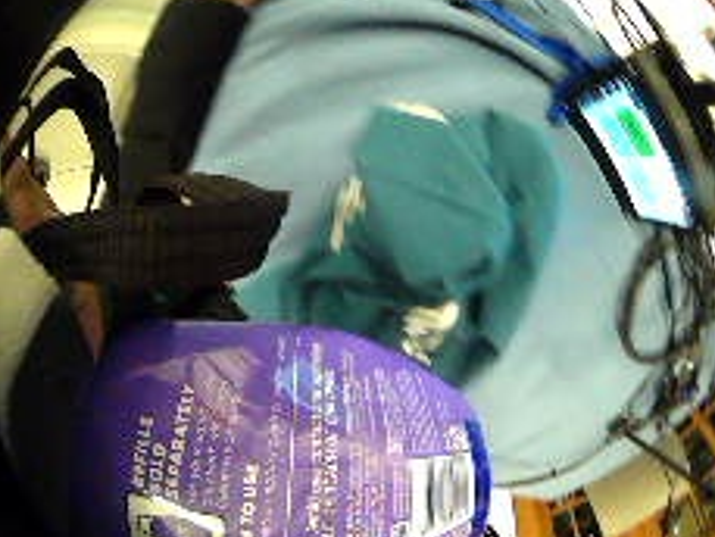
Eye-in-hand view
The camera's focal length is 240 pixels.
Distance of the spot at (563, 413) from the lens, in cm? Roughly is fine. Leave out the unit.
19
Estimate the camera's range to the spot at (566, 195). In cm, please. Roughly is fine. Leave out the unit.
14
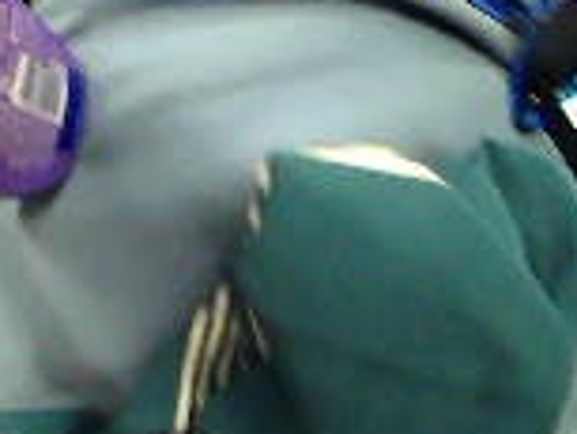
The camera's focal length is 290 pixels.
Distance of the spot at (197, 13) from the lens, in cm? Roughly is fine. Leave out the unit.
15
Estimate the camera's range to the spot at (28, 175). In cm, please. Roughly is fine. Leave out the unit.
10
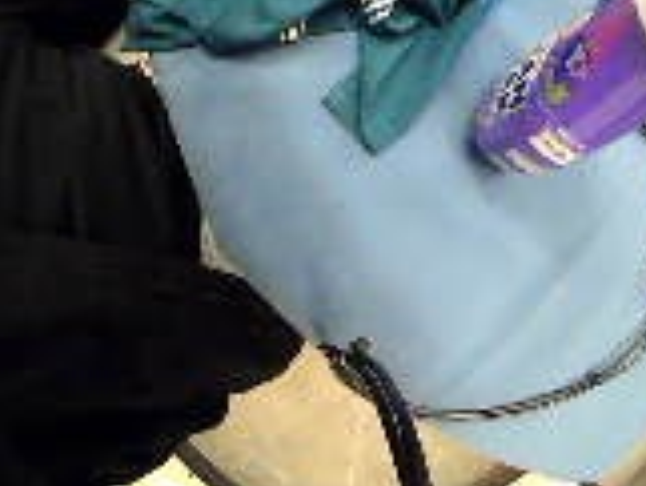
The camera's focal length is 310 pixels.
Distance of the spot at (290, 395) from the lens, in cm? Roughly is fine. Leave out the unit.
114
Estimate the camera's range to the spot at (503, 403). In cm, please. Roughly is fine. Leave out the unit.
22
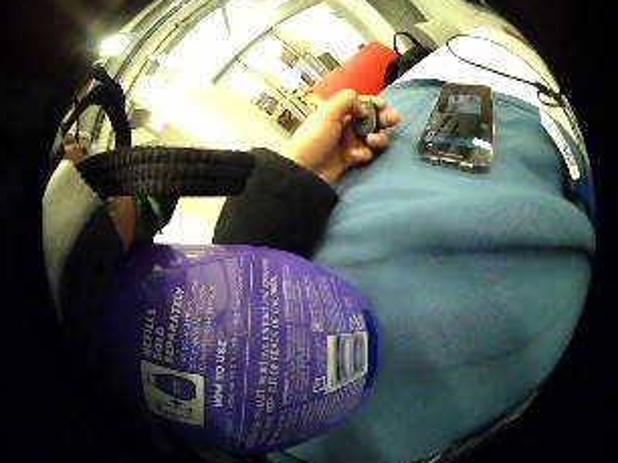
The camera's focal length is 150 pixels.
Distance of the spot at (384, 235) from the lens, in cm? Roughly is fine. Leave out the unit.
14
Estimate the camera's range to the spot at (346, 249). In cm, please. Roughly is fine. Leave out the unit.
18
